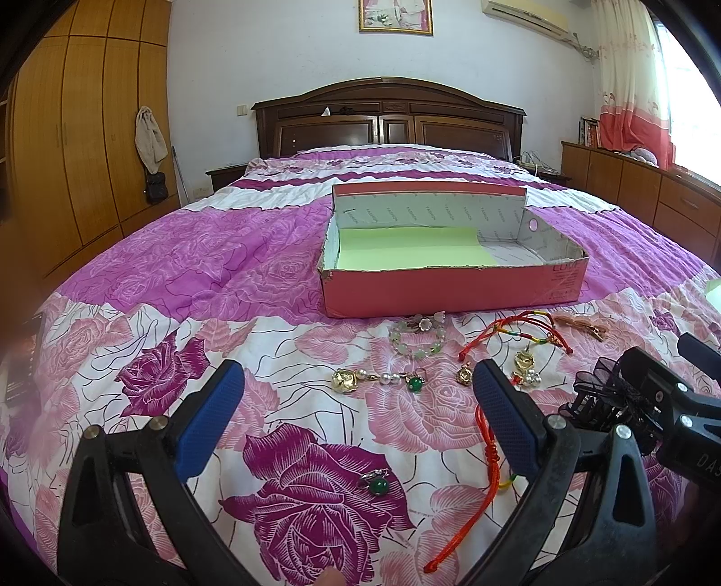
**How do the point at (570,387) and the point at (193,230) compare, which is closer to the camera? Use a full sentence.**
For the point at (570,387) versus the point at (193,230), closer to the camera is the point at (570,387).

**How do the point at (260,310) and the point at (448,420) compare, which is closer to the camera? Use a full sentence.**
For the point at (260,310) versus the point at (448,420), closer to the camera is the point at (448,420).

**How do the point at (533,219) and the point at (153,151) compare, which is closer to the camera? Use a full sentence.**
For the point at (533,219) versus the point at (153,151), closer to the camera is the point at (533,219).

